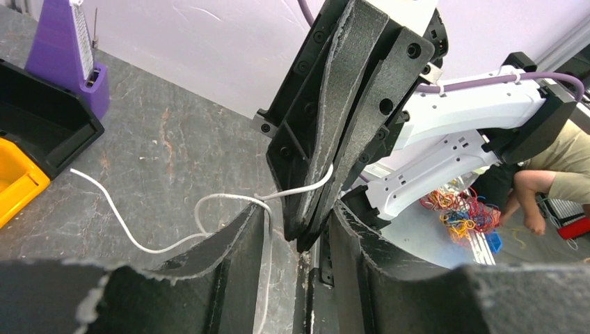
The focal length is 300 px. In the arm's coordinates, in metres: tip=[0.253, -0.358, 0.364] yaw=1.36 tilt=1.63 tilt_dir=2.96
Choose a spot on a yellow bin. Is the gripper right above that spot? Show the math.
Yellow bin: pixel (23, 179)
Where the gripper would land: (295, 206)
Offset right in the image ≈ -0.244 m
Offset up in the image ≈ 0.161 m
Image right, in the arm's axes = (cos(yaw), sin(yaw)) = (cos(1.36), sin(1.36)) = (0.209, 0.978)
Image up, in the arm's axes = (-sin(yaw), cos(yaw)) = (-0.978, 0.209)
Move = offset right × image right + offset up × image up = -0.244 × (0.209, 0.978) + 0.161 × (-0.978, 0.209) = (-0.208, -0.205) m
New position = tip + move = (0.253, -0.358) + (-0.208, -0.205) = (0.045, -0.563) m
Length of the move = √((-0.208)² + (-0.205)²) = 0.292 m
Lined up (within 0.02 m)? 0.292 ≥ 0.02, so no
